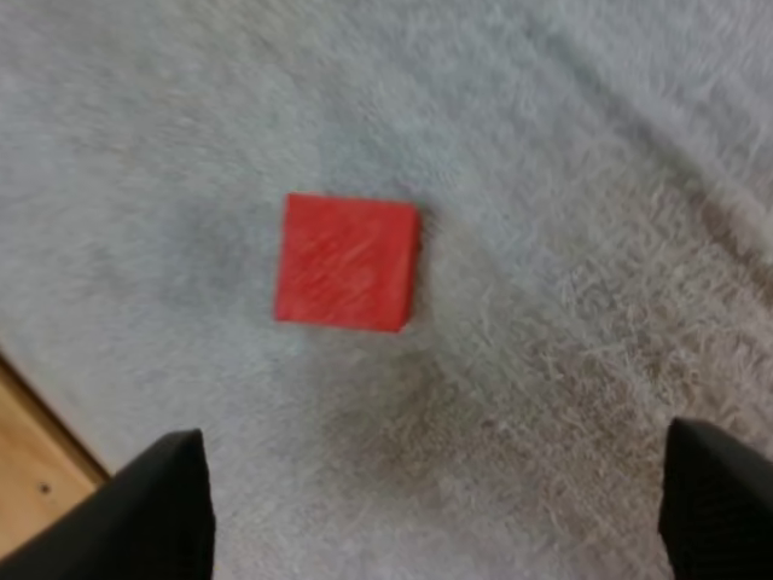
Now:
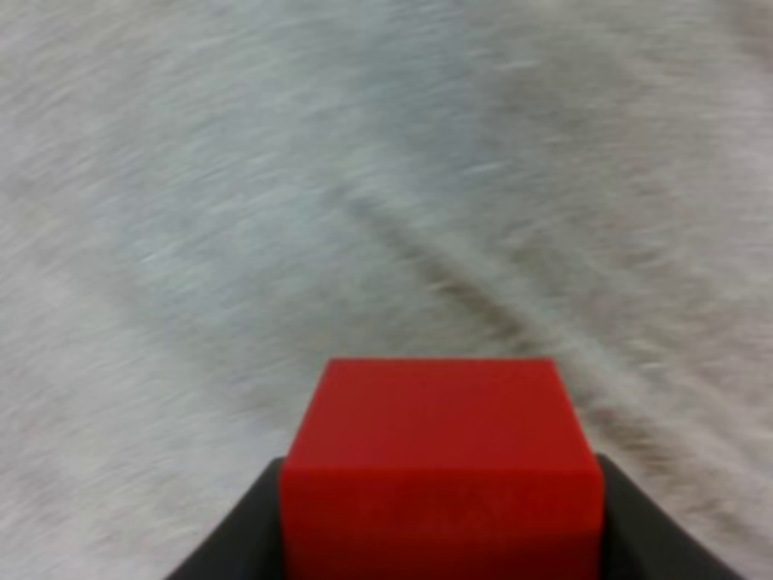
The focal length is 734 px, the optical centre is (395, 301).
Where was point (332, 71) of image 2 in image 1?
out of view
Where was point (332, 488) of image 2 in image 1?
moved
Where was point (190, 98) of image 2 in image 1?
out of view
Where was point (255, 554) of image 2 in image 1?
on the gripper
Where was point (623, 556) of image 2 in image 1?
on the gripper
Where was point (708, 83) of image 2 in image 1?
out of view
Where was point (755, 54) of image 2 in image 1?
out of view
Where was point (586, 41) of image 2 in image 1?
out of view
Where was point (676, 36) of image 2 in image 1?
out of view
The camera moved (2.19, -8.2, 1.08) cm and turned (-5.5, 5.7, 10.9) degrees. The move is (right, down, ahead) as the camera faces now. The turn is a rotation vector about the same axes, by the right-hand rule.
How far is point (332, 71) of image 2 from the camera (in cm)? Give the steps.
Match in image 1: out of view, so can't triangulate
Estimated depth ~ 23.0 cm
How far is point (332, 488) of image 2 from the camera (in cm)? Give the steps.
Match in image 1: it moved, so can't triangulate
Estimated depth ~ 9.1 cm
